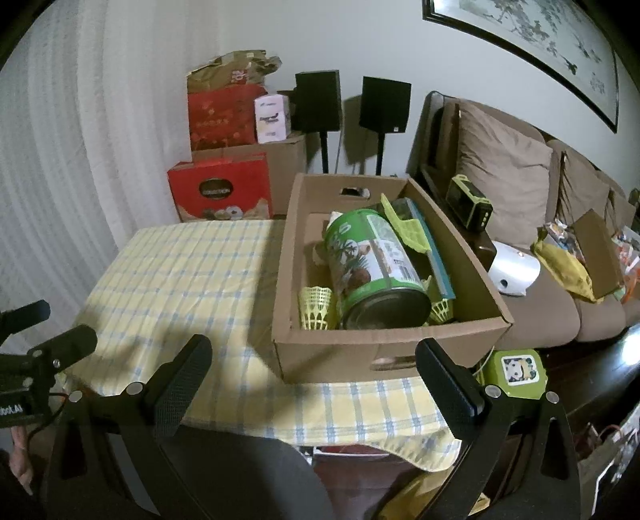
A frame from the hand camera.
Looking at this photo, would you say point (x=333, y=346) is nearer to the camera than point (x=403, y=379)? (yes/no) Yes
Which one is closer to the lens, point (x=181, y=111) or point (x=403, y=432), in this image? point (x=403, y=432)
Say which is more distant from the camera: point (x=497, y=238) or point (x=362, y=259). point (x=497, y=238)
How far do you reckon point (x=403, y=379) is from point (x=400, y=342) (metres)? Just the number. 0.092
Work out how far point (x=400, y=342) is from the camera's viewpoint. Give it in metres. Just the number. 0.180
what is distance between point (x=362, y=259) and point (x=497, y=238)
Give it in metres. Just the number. 0.816
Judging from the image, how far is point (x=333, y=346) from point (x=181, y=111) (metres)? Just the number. 0.814
